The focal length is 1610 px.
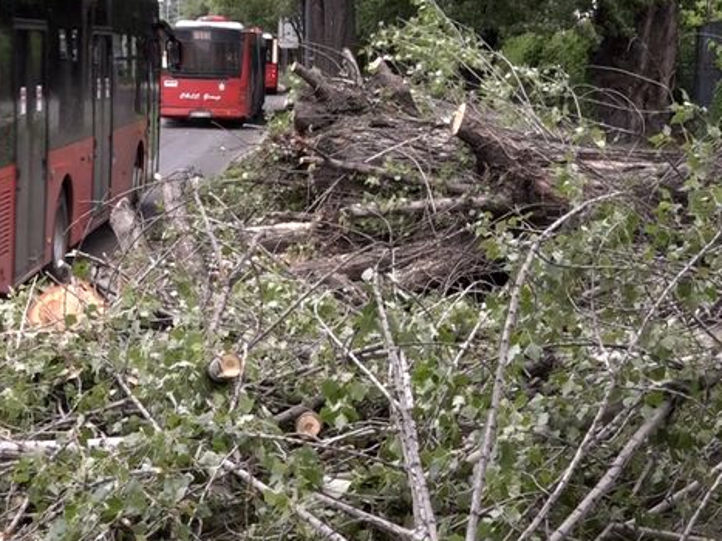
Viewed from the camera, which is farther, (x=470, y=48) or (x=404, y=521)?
(x=470, y=48)

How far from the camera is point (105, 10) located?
51.4ft

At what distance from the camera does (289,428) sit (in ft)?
18.6

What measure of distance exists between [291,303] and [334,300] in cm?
24

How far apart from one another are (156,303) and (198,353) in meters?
1.20

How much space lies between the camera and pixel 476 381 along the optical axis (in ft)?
17.7

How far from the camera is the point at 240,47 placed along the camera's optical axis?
4286 cm

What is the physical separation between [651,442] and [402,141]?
6183 mm

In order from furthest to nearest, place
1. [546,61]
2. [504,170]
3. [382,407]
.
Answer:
1. [546,61]
2. [504,170]
3. [382,407]

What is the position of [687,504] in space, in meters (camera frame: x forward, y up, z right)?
(5.12, -0.75, 1.04)

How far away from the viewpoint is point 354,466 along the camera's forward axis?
17.6 feet

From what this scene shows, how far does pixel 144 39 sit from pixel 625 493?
14.5 meters

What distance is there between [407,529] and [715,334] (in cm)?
165

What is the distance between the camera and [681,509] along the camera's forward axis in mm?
5108

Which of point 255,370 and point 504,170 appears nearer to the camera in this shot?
point 255,370

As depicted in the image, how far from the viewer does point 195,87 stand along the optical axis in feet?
142

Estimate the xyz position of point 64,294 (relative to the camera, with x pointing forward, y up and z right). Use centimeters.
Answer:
(746, -11, -138)

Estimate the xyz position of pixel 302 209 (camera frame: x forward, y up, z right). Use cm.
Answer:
(1205, 46, -44)

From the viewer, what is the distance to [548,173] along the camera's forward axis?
996 cm

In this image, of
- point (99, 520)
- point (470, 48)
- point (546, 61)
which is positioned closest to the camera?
point (99, 520)

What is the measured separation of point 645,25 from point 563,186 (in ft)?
64.4

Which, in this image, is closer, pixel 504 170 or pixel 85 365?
pixel 85 365

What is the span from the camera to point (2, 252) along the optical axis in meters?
11.2
